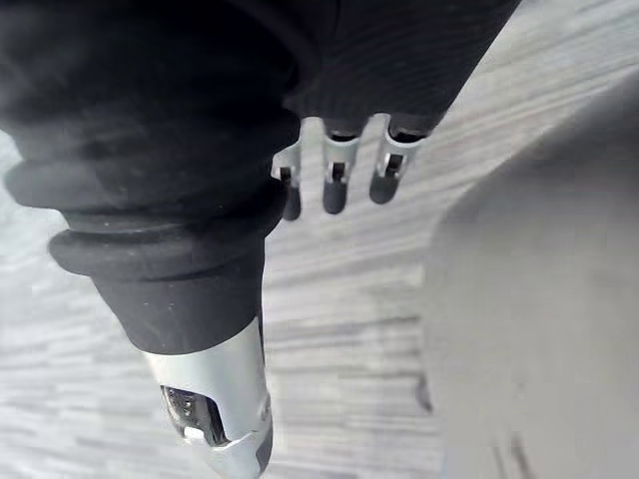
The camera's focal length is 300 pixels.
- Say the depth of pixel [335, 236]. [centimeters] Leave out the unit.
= 66.9
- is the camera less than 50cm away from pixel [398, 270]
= No
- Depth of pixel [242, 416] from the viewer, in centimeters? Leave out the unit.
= 8.2
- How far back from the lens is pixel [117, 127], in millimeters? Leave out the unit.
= 45
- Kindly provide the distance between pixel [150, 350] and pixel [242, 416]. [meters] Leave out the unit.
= 0.030
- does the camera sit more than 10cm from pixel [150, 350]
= No
